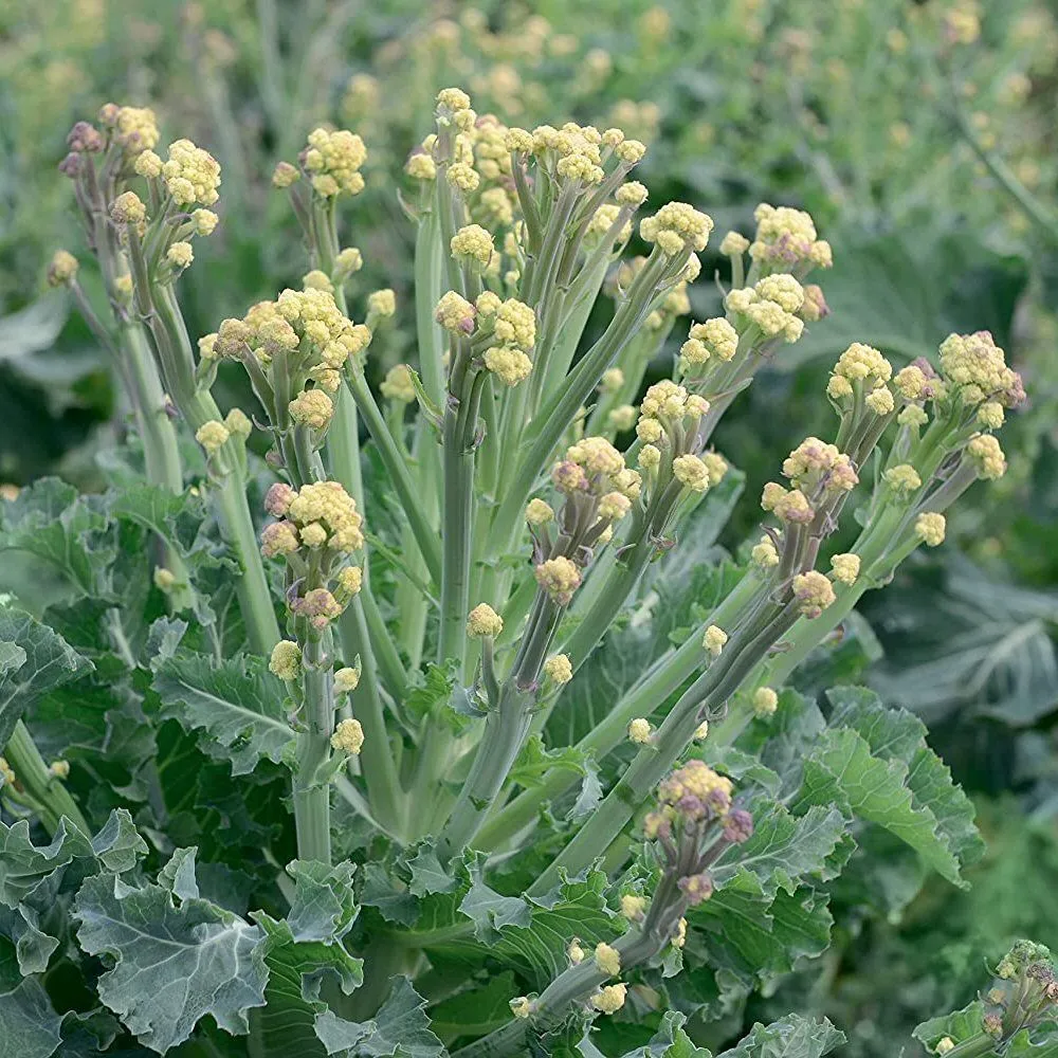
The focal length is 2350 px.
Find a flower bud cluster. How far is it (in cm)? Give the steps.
Pixel: (314, 547)
Endpoints: (304, 486), (327, 623)
Apparent size = √((327 − 304)² + (623 − 486)²) = 139 px
Physical size ≈ 6.6 cm
Depth = focal length × physical size / apparent size = 2350 × 6.6 / 139 = 111.6 cm
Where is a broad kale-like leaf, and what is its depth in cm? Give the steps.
Pixel: (170, 960)
Endpoints: (75, 903), (257, 1006)
Apparent size = √((257 − 75)² + (1006 − 903)²) = 209 px
Physical size ≈ 10.4 cm
Depth = focal length × physical size / apparent size = 2350 × 10.4 / 209 = 116.9 cm
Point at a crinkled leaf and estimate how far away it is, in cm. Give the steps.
Pixel: (918, 763)
Endpoints: (846, 687), (982, 854)
Apparent size = √((982 − 846)² + (854 − 687)²) = 215 px
Physical size ≈ 12.3 cm
Depth = focal length × physical size / apparent size = 2350 × 12.3 / 215 = 134.4 cm
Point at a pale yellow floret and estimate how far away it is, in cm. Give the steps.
Pixel: (334, 162)
Endpoints: (325, 129), (344, 193)
Apparent size = √((344 − 325)² + (193 − 129)²) = 67 px
Physical size ≈ 3.6 cm
Depth = focal length × physical size / apparent size = 2350 × 3.6 / 67 = 126.3 cm
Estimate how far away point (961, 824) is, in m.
1.341
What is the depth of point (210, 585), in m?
1.346
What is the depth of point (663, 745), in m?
1.202
